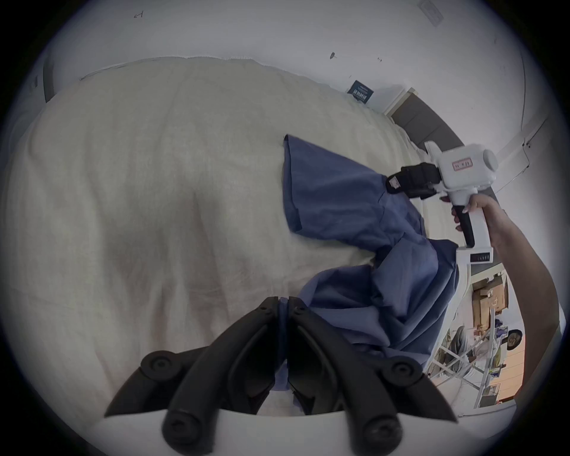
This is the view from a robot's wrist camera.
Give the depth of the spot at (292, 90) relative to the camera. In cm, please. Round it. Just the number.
38
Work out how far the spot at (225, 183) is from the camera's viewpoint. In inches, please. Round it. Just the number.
7
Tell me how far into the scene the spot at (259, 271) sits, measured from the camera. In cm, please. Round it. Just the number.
15
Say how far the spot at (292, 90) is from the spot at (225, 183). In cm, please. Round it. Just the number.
42
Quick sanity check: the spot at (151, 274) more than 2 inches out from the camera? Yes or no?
Yes.
